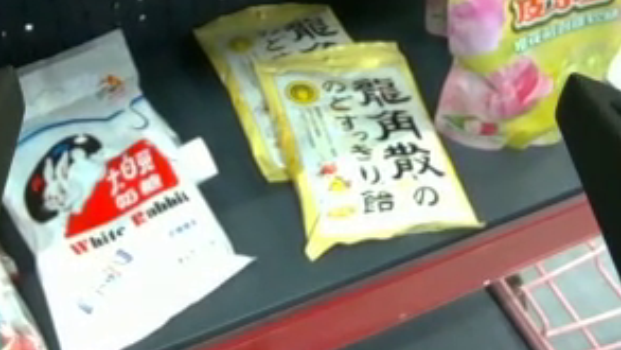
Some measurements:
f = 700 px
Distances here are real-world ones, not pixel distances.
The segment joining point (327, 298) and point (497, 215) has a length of 14.8 centimeters.
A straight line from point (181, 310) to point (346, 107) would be 20.6 centimeters long.
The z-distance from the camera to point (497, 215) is 54.0 centimeters.
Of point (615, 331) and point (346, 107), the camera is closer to point (346, 107).
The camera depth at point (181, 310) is 45.8 centimeters.
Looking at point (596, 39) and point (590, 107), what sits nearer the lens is point (590, 107).
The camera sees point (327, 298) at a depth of 48.8 centimeters.
